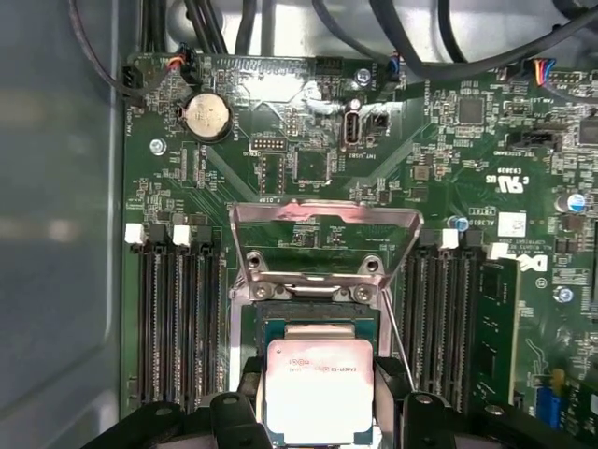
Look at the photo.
Input: What margin of depth does point (x=156, y=60) have over point (x=242, y=390)?
[A] 2.0 inches
[B] 1.4 inches
[C] 0.9 inches
Output: [A]
Input: Straight-line distance, point (x=242, y=390) to point (x=163, y=231)?
[A] 1.5 inches
[B] 3.0 inches
Output: [B]
Input: If I'm looking through this camera, how far away is point (x=538, y=54)?
[A] 2.5 inches
[B] 4.2 inches
[C] 7.2 inches
[D] 12.2 inches
Output: [C]
Input: Need depth of point (x=100, y=296) from the camera.
[A] 6.4 inches
[B] 3.6 inches
Output: [A]
Input: Estimate depth: point (x=295, y=120).
[A] 28.2 inches
[B] 13.9 inches
[C] 6.9 inches
Output: [C]
Input: Say the depth of point (x=483, y=295).
[A] 4.1 inches
[B] 10.5 inches
[C] 6.6 inches
Output: [C]
Input: Tell me how far into the scene point (x=163, y=231) sits, measured from the camera.
[A] 6.3 inches
[B] 13.9 inches
[C] 4.2 inches
[D] 9.4 inches
Output: [A]
